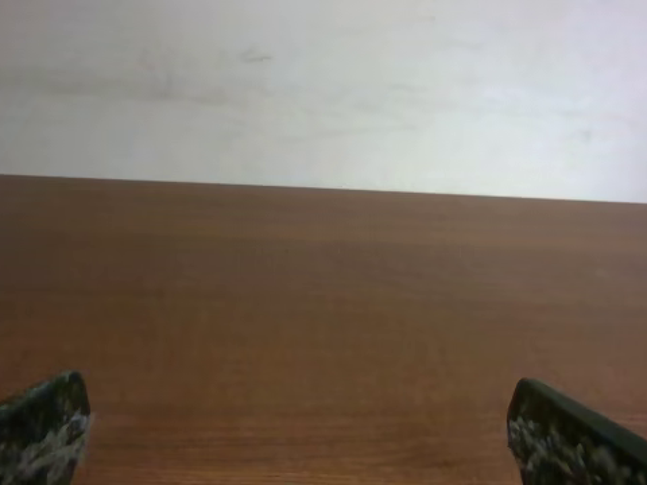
The distance between the lens and the spot at (309, 387) is 312 millimetres.
The spot at (235, 350) lies at roughly 337 millimetres from the camera.
From where the picture was taken, the spot at (143, 426) is about 273 millimetres away.
Looking at the spot at (595, 294) and the spot at (38, 372), the one further back is the spot at (595, 294).
Of the spot at (472, 294) and the spot at (503, 387), nearest the camera position is the spot at (503, 387).
The spot at (472, 294) and the spot at (595, 294) are 130 millimetres apart.
The spot at (309, 387) and the spot at (38, 372) sit about 193 millimetres from each other.
